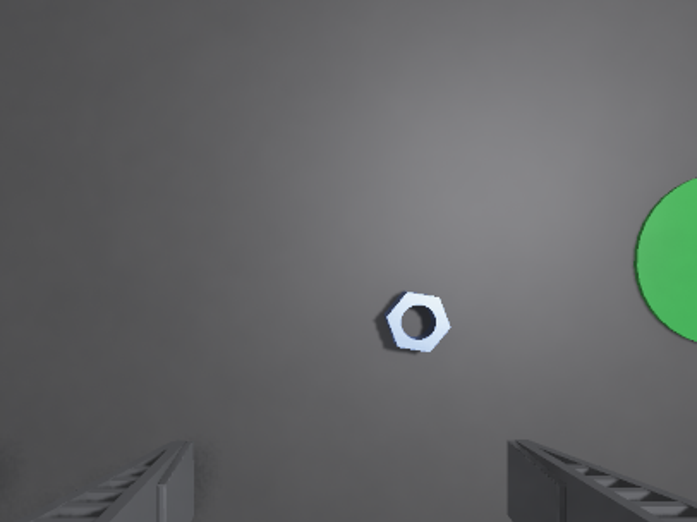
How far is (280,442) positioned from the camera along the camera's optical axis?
378 mm

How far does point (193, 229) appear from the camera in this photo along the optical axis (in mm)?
374

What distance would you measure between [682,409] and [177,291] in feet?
1.02

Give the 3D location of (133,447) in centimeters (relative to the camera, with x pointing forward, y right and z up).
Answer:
(37.2, -13.3, -11.4)

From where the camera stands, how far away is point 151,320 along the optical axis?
373mm

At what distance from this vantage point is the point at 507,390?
0.39 meters

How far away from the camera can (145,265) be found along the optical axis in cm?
37.2

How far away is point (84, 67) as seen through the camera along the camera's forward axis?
14.57 inches

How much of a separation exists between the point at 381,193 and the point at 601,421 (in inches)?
7.52

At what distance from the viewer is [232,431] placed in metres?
0.38

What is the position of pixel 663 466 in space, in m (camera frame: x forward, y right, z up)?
(0.393, 0.189, -0.124)

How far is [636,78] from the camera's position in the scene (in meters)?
0.39
